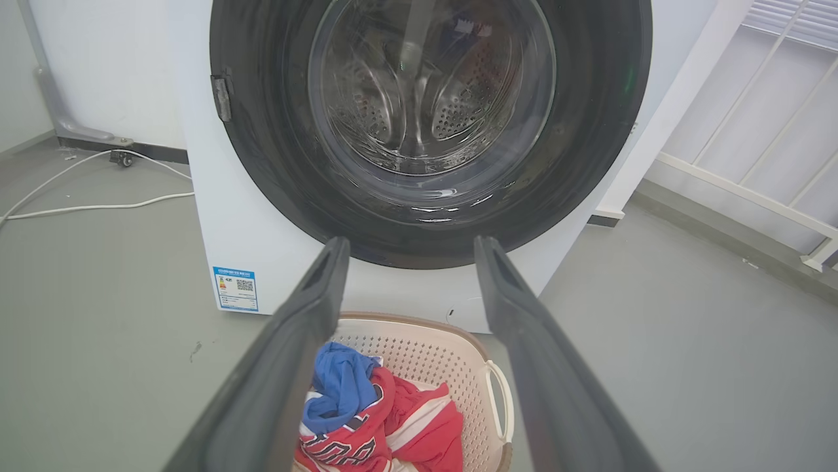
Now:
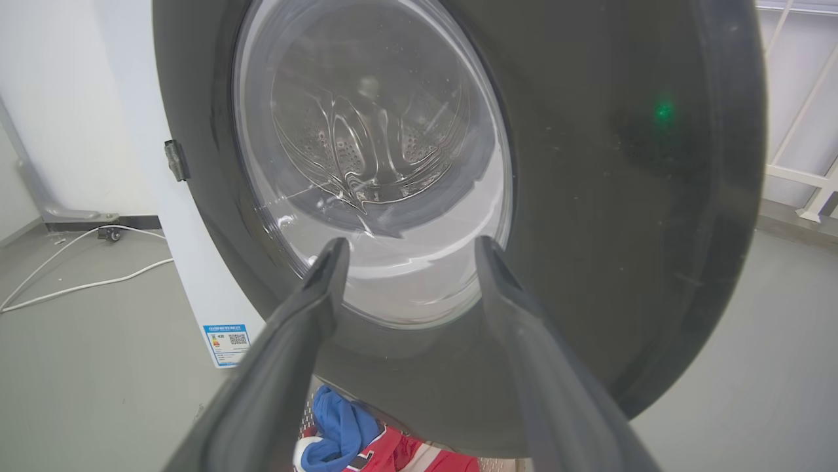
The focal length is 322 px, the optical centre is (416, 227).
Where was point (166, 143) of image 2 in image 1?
[213, 78]
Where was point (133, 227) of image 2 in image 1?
[147, 155]
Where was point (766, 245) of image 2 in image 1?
[764, 284]
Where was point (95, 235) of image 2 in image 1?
[107, 157]
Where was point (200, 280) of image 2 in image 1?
[218, 222]
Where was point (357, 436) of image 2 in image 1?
[355, 398]
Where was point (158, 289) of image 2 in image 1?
[166, 222]
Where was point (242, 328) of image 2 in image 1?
[251, 275]
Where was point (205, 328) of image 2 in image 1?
[215, 269]
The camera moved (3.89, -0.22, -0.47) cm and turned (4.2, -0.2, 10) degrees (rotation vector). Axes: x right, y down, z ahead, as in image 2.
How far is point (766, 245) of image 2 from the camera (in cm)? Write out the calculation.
Same point in image 1: (764, 284)
Lens distortion: too large to triangulate
Depth by eye ≈ 117.5 cm
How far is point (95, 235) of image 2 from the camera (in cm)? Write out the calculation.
Same point in image 1: (107, 157)
Lens distortion: too large to triangulate
Depth by eye ≈ 99.9 cm
